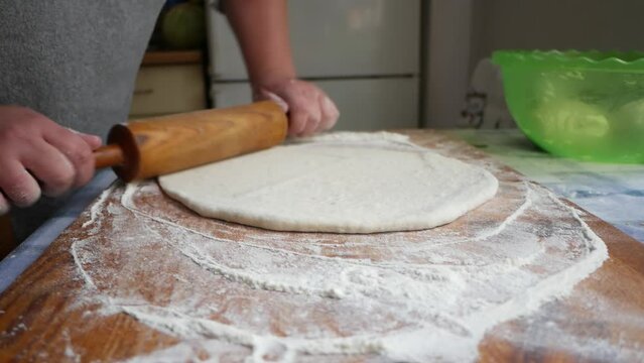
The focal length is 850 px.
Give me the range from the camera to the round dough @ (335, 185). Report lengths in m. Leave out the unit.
0.927
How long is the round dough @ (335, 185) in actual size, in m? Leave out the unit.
0.358
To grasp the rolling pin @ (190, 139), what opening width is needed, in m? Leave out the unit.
0.063
